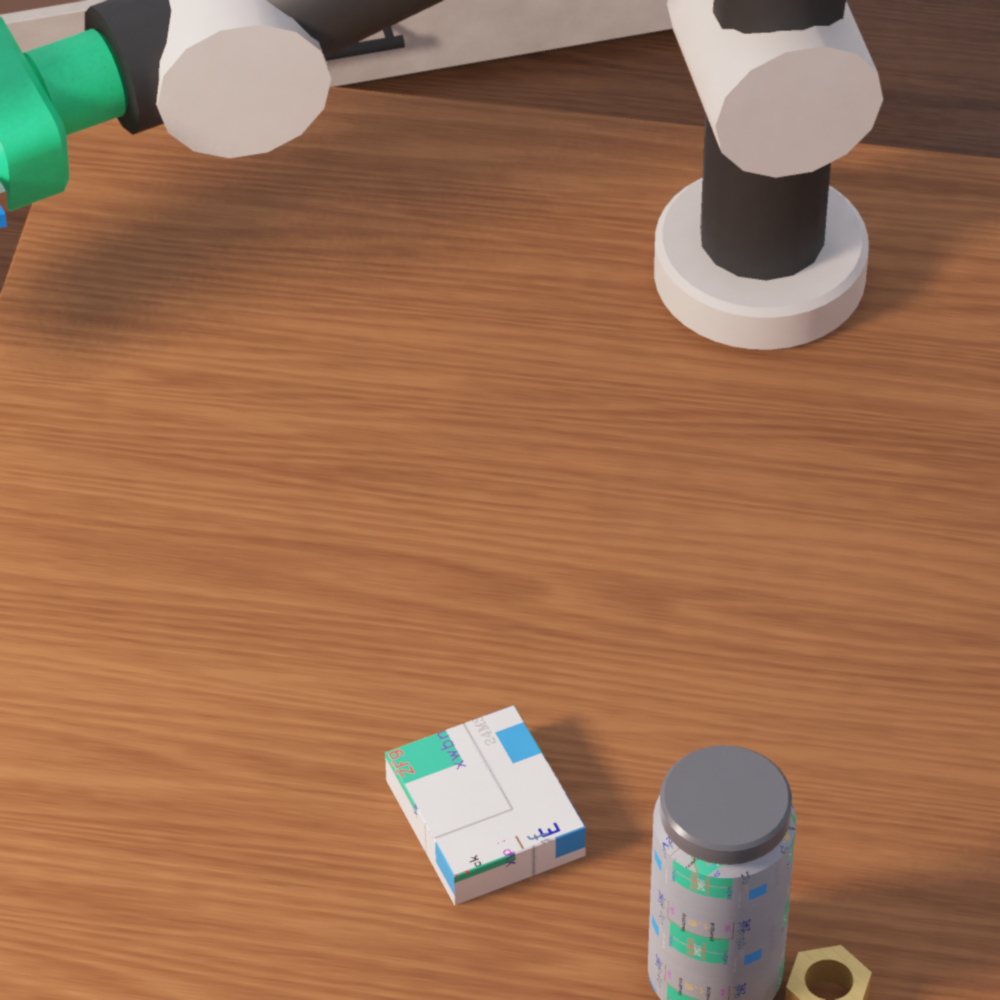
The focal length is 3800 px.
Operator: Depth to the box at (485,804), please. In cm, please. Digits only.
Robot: 199
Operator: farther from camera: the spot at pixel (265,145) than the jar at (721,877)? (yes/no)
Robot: yes
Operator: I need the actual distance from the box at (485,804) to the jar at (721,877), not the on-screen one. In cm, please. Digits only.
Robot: 20
